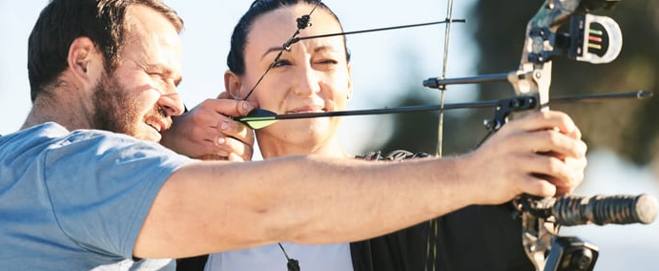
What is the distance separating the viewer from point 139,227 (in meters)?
1.74

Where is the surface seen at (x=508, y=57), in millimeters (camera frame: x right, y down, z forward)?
(1549, -672, 9931)

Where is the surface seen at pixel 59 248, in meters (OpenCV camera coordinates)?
(-0.45, 0.19, 1.90)

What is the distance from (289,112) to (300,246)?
357 mm

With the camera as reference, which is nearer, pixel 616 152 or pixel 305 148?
pixel 305 148

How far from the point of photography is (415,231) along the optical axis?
2.41 meters

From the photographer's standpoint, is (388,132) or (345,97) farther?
(388,132)

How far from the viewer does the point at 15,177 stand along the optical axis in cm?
192

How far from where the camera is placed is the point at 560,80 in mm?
9572

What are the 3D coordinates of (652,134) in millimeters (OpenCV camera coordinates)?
(2948, -13, 10540)

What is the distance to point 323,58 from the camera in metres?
2.80

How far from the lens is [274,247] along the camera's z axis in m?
2.61

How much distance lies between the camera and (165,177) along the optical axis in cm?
173

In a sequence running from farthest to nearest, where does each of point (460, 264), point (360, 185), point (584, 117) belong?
point (584, 117) > point (460, 264) > point (360, 185)

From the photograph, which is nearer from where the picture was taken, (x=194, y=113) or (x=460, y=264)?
(x=460, y=264)

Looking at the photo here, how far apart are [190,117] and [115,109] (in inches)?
19.8

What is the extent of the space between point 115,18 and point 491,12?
8.22 meters

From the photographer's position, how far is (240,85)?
9.66ft

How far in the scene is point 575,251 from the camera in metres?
1.82

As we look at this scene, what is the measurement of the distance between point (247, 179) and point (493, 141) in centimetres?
37

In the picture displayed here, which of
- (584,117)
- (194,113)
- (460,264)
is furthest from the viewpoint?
(584,117)

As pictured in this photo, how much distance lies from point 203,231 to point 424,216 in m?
0.33

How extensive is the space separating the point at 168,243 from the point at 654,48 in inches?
344
